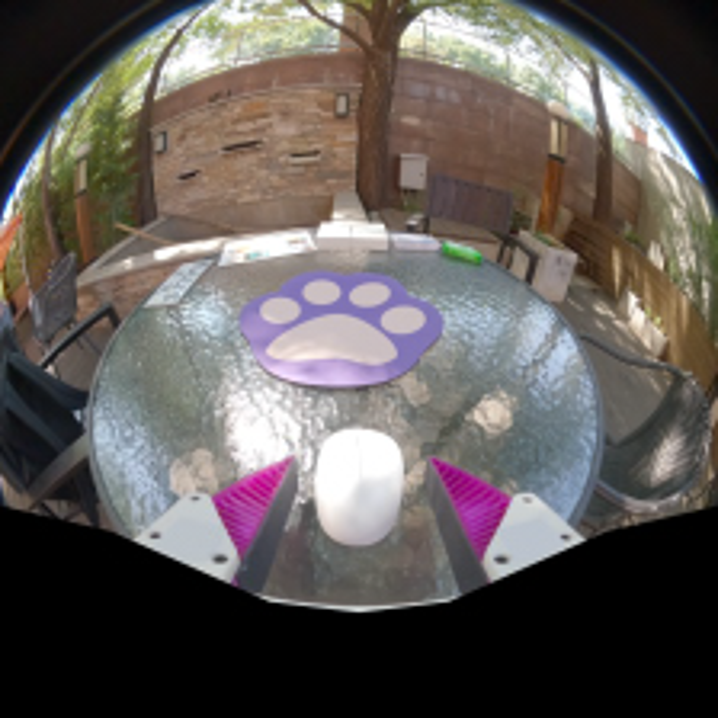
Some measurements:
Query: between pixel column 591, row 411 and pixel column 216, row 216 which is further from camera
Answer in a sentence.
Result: That's pixel column 216, row 216.
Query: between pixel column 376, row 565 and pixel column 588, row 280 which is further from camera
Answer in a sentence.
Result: That's pixel column 588, row 280.
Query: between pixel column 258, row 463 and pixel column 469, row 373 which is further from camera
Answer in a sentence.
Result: That's pixel column 469, row 373.
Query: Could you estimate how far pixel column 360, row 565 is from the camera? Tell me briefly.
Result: 0.157 meters or so.
